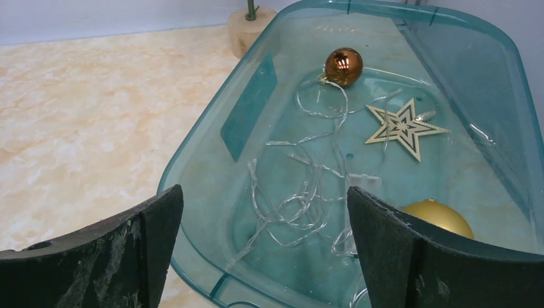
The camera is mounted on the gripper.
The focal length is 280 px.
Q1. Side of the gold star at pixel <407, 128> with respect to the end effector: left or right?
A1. right

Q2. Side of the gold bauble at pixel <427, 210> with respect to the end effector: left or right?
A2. right

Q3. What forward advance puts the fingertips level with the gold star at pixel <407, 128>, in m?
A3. 0.149 m

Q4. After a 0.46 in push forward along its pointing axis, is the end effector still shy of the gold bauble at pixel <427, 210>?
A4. yes

